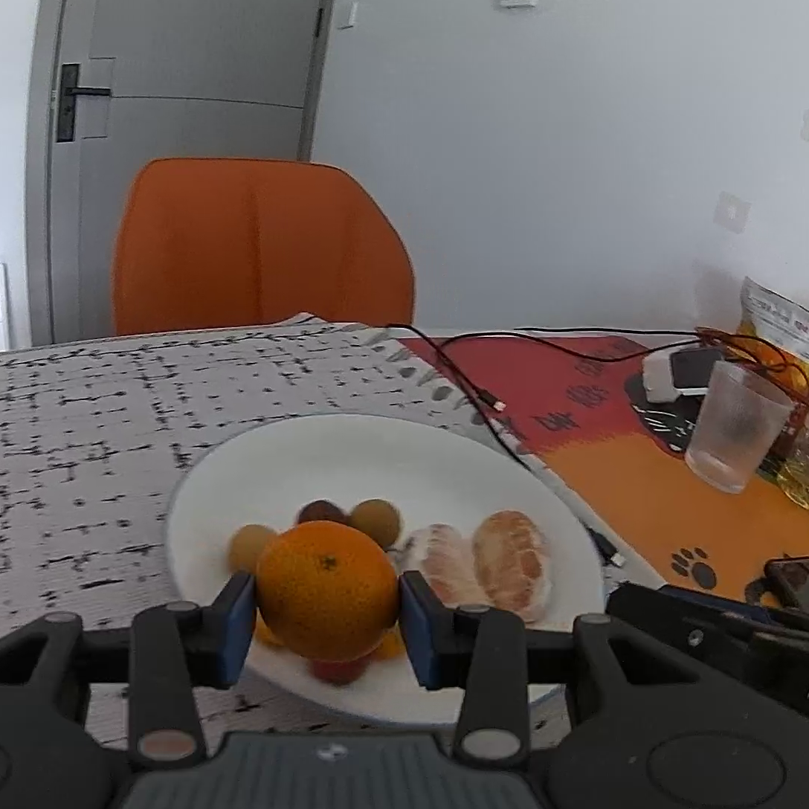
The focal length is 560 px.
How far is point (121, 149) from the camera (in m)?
1.330
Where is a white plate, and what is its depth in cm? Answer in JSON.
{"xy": [440, 476], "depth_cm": 31.5}
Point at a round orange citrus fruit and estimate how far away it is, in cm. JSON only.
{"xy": [325, 581], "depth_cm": 13.4}
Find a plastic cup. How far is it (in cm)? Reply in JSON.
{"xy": [746, 410], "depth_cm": 36.8}
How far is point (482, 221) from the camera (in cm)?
104.3
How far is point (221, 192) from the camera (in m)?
0.712
